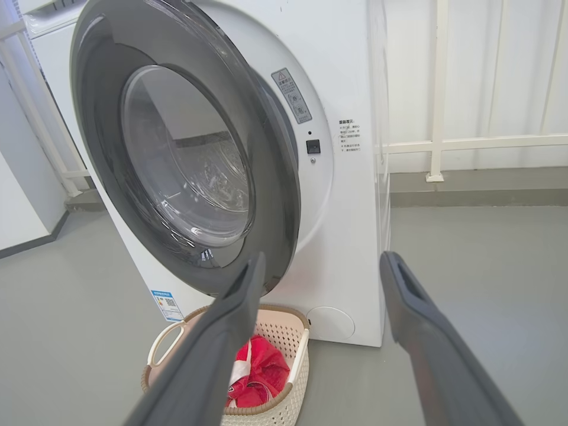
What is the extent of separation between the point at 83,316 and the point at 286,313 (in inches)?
28.86

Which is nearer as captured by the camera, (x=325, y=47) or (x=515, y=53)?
(x=325, y=47)

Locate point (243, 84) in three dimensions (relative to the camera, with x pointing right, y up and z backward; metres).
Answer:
(-0.042, 0.135, -0.309)

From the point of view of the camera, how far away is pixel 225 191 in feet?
1.879

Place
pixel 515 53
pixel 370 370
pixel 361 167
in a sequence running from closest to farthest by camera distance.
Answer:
pixel 361 167 → pixel 370 370 → pixel 515 53

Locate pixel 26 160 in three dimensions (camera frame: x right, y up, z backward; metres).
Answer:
(-1.388, 0.287, -1.651)

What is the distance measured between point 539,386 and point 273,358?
0.488 m

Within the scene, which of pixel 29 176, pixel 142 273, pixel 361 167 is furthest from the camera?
pixel 29 176

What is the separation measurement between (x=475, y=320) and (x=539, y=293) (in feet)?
0.634

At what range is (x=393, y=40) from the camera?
3.214ft

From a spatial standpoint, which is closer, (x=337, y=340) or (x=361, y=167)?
(x=361, y=167)

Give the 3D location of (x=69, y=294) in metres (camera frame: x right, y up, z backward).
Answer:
(-0.758, -0.288, -1.083)

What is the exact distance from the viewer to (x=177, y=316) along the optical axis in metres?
0.775

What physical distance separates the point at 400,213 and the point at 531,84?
0.644m

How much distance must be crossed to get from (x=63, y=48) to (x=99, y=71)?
0.110m

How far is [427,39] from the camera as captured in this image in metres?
0.958

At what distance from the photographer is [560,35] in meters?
0.815

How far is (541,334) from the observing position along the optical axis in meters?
0.541

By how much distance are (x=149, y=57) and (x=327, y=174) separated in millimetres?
291

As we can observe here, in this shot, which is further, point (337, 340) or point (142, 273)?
point (142, 273)

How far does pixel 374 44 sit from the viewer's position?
0.371m

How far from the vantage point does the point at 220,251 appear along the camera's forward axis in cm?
54.6

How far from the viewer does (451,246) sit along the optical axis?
875 millimetres
